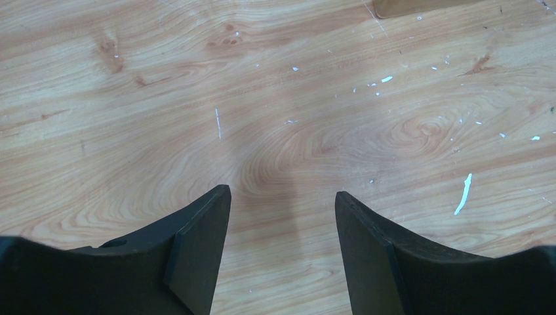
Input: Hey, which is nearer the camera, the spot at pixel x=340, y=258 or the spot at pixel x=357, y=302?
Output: The spot at pixel x=357, y=302 is nearer.
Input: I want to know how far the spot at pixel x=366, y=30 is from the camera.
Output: It's 8.5 inches away.
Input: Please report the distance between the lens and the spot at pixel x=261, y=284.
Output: I'd say 8.4 inches.
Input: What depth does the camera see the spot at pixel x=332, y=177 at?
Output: Roughly 8.4 inches.
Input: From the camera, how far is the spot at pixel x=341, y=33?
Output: It's about 8.5 inches away.
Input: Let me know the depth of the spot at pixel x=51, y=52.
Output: Roughly 8.3 inches from the viewpoint.
